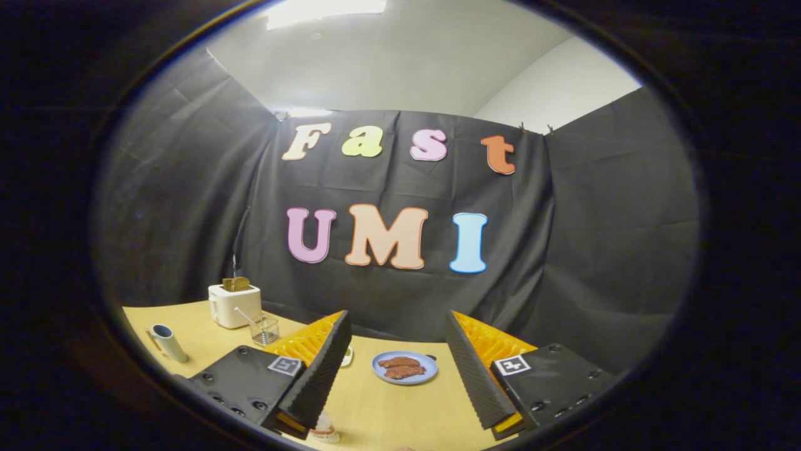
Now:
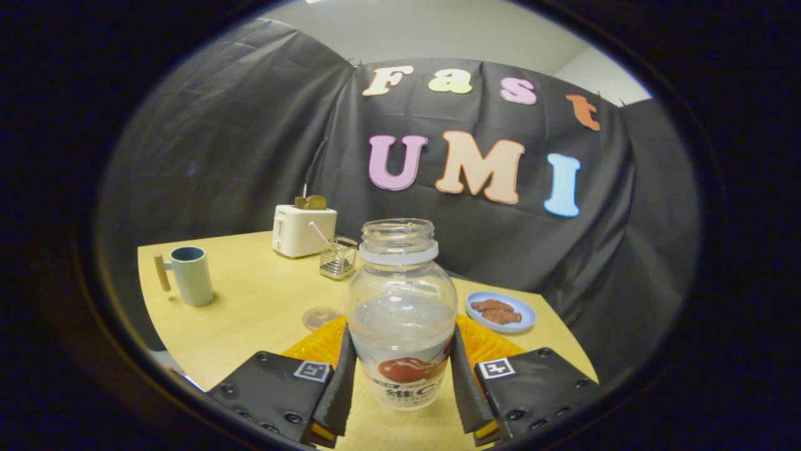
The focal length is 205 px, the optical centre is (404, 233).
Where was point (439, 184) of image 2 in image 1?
[348, 258]
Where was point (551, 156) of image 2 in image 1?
[456, 216]
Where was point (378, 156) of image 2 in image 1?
[295, 230]
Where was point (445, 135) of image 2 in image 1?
[352, 209]
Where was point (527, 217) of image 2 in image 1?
[434, 279]
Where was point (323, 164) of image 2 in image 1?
[250, 233]
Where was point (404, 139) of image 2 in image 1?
[316, 213]
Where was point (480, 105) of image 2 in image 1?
[388, 169]
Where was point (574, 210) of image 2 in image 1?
[481, 266]
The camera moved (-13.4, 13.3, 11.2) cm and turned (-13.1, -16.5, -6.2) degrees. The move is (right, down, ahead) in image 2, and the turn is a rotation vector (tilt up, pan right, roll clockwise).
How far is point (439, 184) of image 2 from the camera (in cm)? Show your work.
In image 1: (348, 258)
Lens distortion: too large to triangulate
Depth ~ 86.2 cm
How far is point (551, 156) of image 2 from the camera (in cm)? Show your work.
In image 1: (456, 216)
Lens distortion: too large to triangulate
Depth ~ 64.9 cm
